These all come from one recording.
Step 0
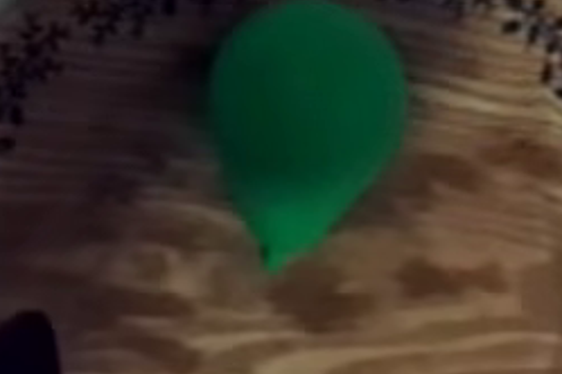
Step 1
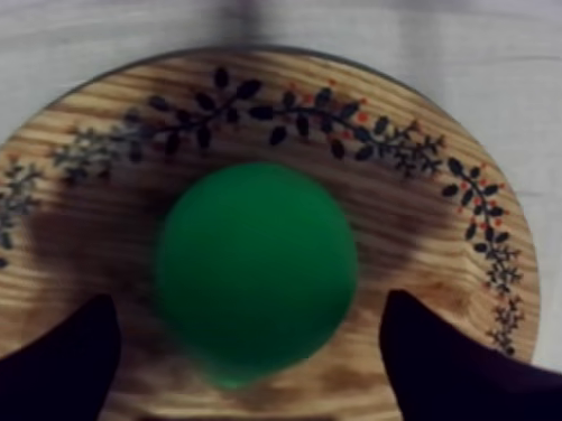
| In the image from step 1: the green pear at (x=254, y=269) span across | 6.3 cm. |
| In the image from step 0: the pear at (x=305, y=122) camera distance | 25.1 cm. |
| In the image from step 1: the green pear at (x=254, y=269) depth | 11.2 cm. |
